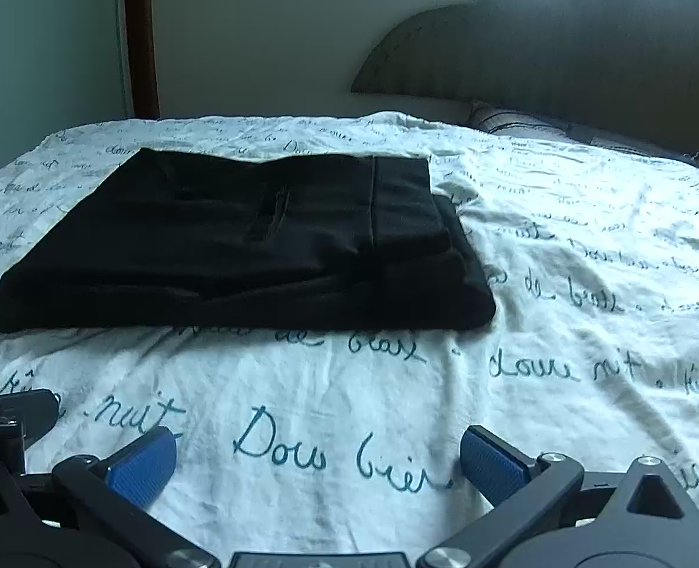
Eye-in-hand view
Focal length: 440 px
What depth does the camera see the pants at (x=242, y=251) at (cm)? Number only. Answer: 20.5
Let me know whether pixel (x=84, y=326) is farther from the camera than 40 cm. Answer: no
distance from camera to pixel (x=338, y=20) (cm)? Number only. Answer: 128.9
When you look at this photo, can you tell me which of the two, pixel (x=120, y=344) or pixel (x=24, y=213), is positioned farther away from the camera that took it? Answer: pixel (x=24, y=213)
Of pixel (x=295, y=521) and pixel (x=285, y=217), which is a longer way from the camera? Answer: pixel (x=285, y=217)
